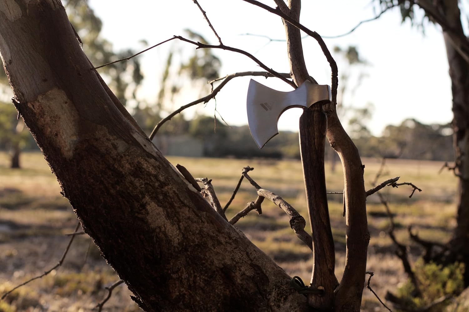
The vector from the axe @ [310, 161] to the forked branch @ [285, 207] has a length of 9.6 inches.
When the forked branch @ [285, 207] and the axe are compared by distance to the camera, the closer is the axe.
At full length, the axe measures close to 14.4 inches.
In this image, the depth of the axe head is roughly 42.4 inches.
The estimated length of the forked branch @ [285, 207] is 8.5 inches.
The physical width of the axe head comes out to 4.2 inches.
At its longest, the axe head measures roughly 6.2 inches.
